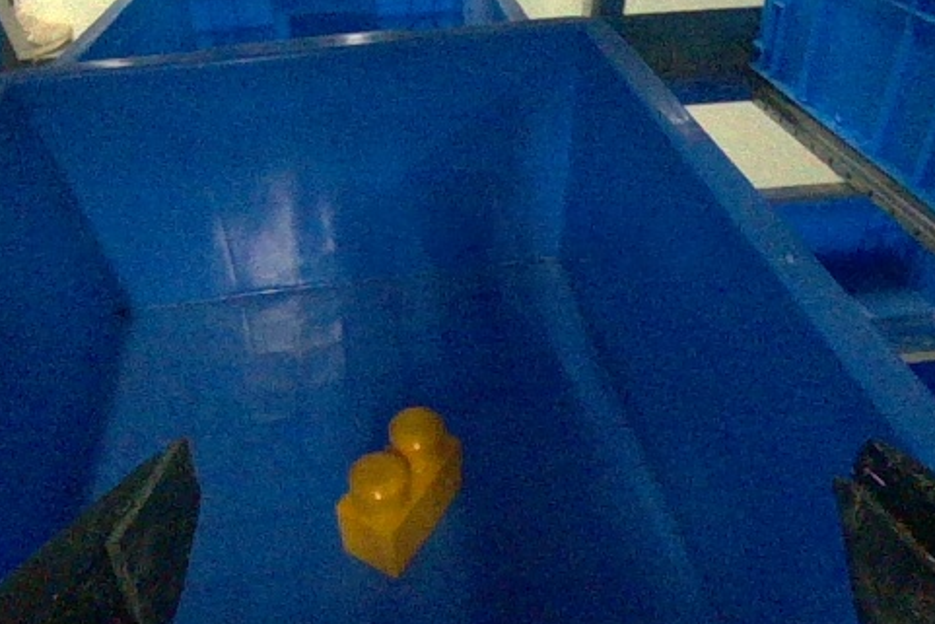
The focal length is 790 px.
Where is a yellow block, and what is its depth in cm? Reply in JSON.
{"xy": [401, 486], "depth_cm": 34.7}
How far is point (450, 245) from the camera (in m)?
0.538
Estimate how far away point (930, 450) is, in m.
0.211
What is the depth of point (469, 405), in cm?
45.6
